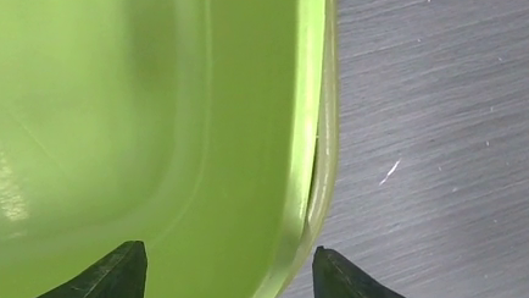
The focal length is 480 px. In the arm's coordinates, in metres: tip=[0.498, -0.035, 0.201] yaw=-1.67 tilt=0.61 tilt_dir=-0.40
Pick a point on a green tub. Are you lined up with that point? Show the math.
Green tub: at (313, 50)
Going straight down, the gripper lands at: (202, 203)
Error right in the picture ≈ 0.021 m
Error up in the picture ≈ 0.060 m
Picture right, in the arm's axes = (cos(yaw), sin(yaw)) = (cos(-1.67), sin(-1.67)) = (-0.099, -0.995)
Picture up, in the arm's axes = (-sin(yaw), cos(yaw)) = (0.995, -0.099)
Move = error right · picture right + error up · picture up = 0.021 · (-0.099, -0.995) + 0.060 · (0.995, -0.099) = (0.058, -0.027) m
Target = tip + move = (0.498, -0.035) + (0.058, -0.027) = (0.556, -0.062) m
Distance to move = √(0.058² + (-0.027)²) = 0.064 m
Lined up (within 0.02 m)? 0.064 ≥ 0.02, so no
